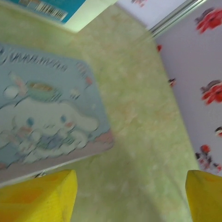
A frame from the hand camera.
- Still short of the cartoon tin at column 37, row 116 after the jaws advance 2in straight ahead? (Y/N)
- Y
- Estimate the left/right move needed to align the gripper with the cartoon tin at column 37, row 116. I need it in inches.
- left by 3.6in
